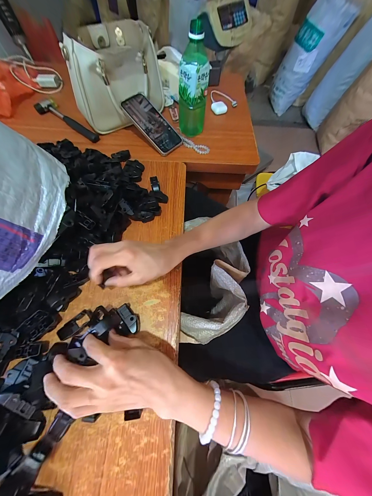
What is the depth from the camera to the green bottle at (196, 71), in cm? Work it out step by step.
Opposite edges: (199, 18), (188, 137)
Actual size across the view ~ 29.8 cm
Size in pixels = sqrt((199 - 188)**2 + (137 - 18)**2) = 120 px
Focal length ~ 170 px
Depth = focal length * actual size / size in pixels = 170 * 29.8 / 120 = 42.2 cm
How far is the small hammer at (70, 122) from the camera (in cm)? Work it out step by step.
Opposite edges: (35, 103), (99, 137)
Actual size across the view ~ 21.5 cm
Size in pixels = sqrt((99 - 35)**2 + (137 - 103)**2) = 72 px
Depth = focal length * actual size / size in pixels = 170 * 21.5 / 72 = 50.8 cm
